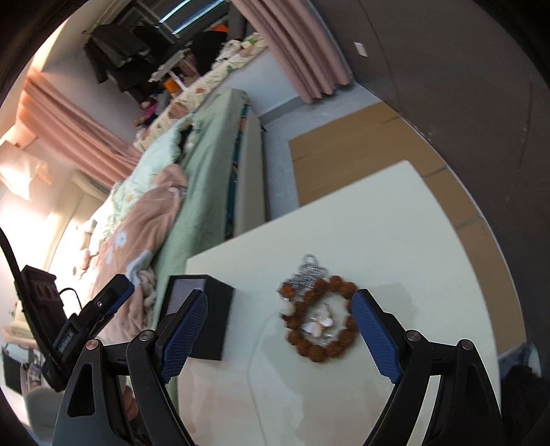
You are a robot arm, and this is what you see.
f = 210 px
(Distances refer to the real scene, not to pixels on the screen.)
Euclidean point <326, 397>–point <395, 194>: 24.8 centimeters
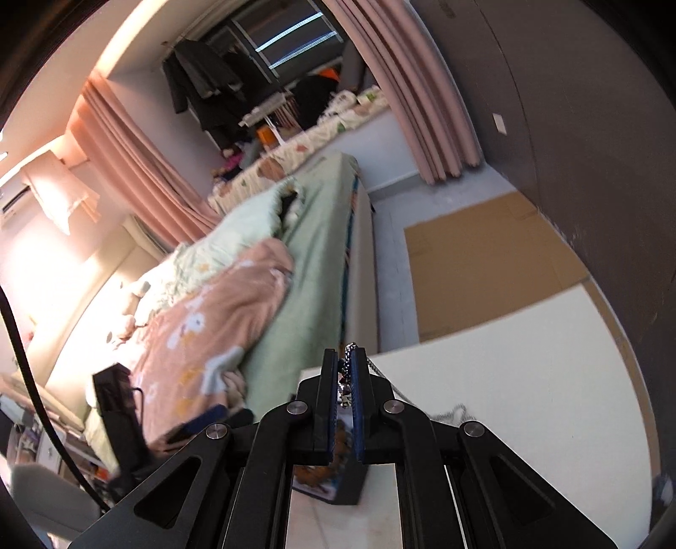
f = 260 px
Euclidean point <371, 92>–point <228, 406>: 162.5 centimeters
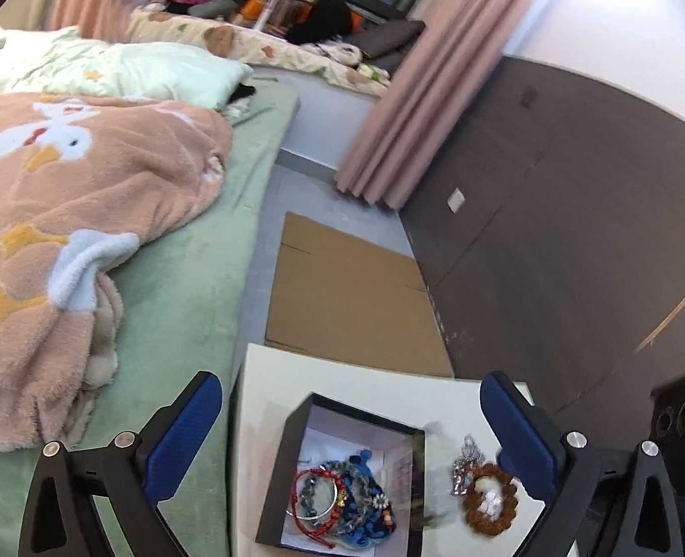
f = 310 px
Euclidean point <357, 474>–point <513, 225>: 102.1 centimeters
